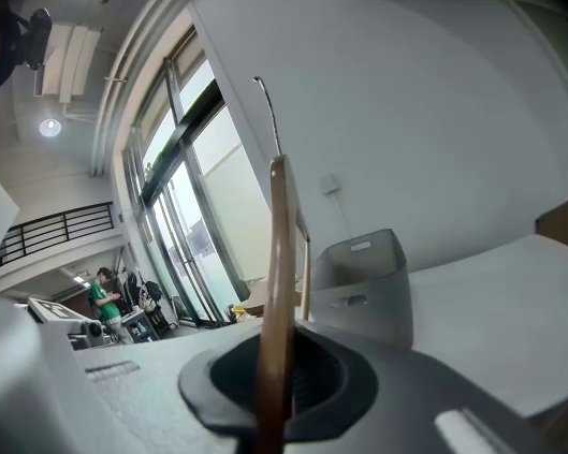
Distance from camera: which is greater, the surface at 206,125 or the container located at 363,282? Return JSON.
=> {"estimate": "surface at 206,125"}
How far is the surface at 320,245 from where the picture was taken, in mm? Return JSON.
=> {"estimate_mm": 886}
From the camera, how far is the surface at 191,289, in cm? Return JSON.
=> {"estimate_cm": 239.5}
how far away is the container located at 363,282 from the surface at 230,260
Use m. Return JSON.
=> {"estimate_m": 1.700}
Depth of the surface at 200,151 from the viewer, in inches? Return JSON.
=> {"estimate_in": 66.7}
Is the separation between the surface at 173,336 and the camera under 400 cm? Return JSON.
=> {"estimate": true}
